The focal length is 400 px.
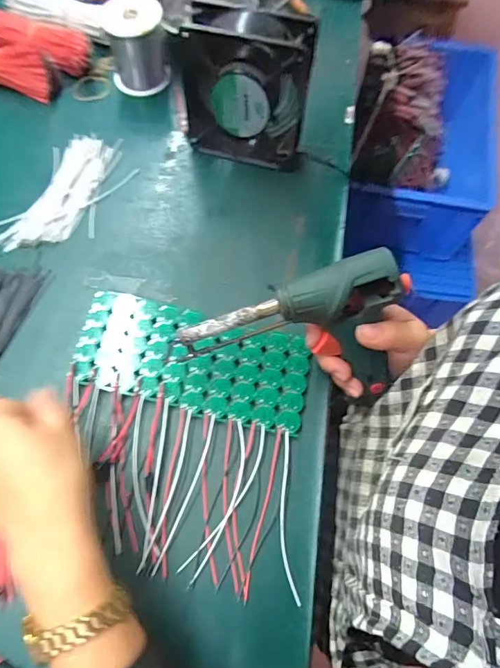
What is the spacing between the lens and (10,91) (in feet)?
1.821

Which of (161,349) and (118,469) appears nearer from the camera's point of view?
(118,469)

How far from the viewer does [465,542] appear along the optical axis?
6.94 inches

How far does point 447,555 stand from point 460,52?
134.0 cm

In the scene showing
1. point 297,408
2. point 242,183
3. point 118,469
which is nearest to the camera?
point 118,469

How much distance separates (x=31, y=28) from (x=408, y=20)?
37.37 inches

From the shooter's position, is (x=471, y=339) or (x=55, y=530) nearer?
(x=55, y=530)

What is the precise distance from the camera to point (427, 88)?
3.928 ft

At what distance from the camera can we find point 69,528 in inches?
8.37

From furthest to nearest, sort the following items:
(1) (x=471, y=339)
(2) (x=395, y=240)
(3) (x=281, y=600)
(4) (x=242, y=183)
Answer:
(2) (x=395, y=240), (4) (x=242, y=183), (3) (x=281, y=600), (1) (x=471, y=339)

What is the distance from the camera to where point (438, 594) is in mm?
173

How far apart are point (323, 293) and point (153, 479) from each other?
7.96 inches

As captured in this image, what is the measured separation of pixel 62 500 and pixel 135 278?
254mm

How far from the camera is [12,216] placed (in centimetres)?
45.5

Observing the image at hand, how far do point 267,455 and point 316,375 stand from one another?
91mm

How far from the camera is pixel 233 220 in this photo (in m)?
0.476

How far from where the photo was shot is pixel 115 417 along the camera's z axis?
34.4 cm

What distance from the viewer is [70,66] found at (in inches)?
21.97

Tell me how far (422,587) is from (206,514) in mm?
182

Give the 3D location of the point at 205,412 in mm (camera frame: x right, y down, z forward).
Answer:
(-41, 73, 351)

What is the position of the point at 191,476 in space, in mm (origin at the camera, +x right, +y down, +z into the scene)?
(-51, 125, 327)

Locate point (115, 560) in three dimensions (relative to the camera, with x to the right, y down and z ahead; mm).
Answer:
(-109, 184, 289)

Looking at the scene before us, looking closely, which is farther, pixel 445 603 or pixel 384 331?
pixel 384 331
